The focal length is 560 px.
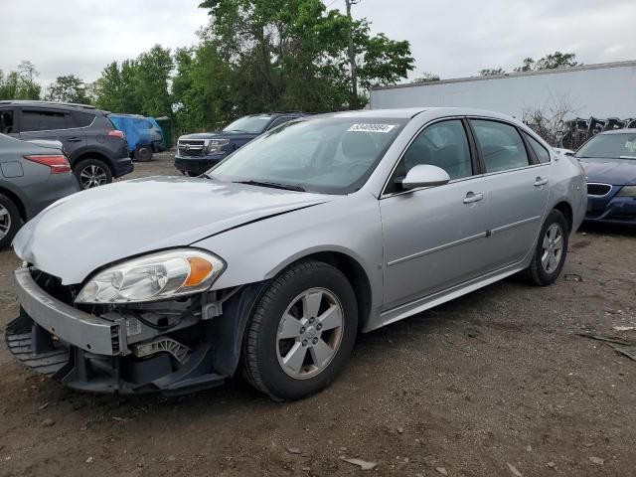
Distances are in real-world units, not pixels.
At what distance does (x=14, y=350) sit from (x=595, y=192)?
6.94m

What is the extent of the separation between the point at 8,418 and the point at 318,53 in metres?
30.0

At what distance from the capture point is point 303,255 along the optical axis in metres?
2.76

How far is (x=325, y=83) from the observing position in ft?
99.5

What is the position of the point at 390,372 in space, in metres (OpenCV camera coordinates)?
(0.42, 0.78, 3.26)

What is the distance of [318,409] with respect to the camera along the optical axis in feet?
9.27

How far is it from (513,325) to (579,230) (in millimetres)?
4286

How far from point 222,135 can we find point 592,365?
34.0ft

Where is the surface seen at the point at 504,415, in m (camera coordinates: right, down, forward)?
(0.94, 0.89, 2.80)

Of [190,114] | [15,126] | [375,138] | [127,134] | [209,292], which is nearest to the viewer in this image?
[209,292]

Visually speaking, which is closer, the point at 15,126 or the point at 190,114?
the point at 15,126

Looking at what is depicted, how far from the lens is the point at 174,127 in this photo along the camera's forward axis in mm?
50062

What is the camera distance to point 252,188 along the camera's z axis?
132 inches

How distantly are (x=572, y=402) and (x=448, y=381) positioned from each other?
0.65 meters

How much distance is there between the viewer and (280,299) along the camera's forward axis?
2.66 metres

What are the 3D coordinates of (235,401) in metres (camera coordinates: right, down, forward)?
(-0.43, 0.85, 2.89)

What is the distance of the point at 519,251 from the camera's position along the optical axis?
4410 mm

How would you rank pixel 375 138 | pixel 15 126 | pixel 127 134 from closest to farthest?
1. pixel 375 138
2. pixel 15 126
3. pixel 127 134

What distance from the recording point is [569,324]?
407 centimetres

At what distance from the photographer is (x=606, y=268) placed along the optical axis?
222 inches

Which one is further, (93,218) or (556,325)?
(556,325)

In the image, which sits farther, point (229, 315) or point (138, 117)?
point (138, 117)

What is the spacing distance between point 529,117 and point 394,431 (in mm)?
22000
